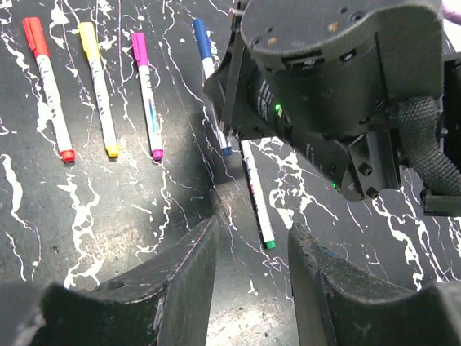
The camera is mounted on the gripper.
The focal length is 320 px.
Suppose someone pokes the pink-ended pen at (139, 37) so it slides right in the picture; does it go toward the centre or away from the centre of the frame?

toward the centre

Relative to the pink-ended pen at (139, 37), which way, right or left in the camera view, is the gripper's sideways misalignment?

right

